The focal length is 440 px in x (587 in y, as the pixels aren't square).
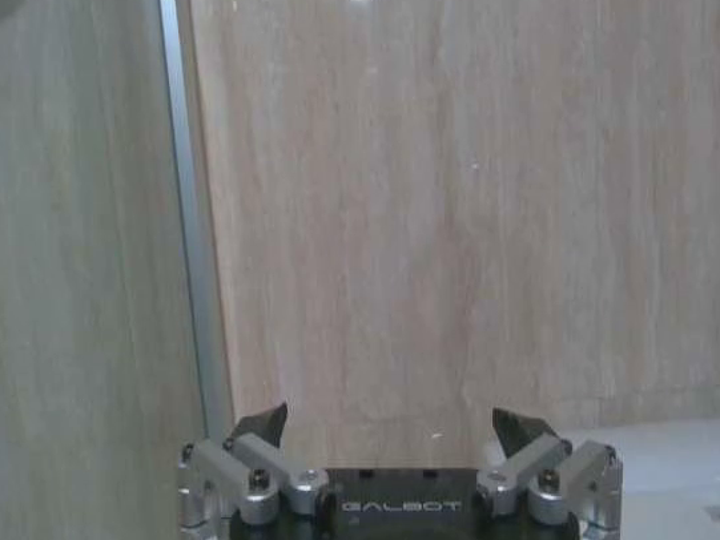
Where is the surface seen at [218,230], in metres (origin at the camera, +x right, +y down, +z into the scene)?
(-0.212, -0.044, 0.659)

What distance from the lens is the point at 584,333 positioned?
62.7 centimetres

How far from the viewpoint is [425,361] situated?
0.641 metres

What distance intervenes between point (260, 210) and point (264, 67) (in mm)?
158

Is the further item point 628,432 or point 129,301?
point 129,301

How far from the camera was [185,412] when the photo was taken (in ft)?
2.086

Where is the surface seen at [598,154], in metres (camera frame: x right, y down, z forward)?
(0.347, -0.126, 0.620)

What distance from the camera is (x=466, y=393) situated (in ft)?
2.095

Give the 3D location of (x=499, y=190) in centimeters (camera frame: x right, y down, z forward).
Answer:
(20.5, -8.7, 62.9)

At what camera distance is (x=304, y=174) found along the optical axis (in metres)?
0.647

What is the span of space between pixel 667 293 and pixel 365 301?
1.467 ft

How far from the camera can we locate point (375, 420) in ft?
2.123

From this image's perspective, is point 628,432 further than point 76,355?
No

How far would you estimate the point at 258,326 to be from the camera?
0.657 meters

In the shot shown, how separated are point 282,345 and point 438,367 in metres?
0.235

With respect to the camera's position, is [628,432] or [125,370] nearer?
[628,432]

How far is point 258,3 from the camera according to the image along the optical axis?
640mm

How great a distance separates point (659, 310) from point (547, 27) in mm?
352

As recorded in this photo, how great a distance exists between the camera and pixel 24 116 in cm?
66.2

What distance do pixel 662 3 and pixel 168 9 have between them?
2.280 ft

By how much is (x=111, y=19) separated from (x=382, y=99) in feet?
1.279
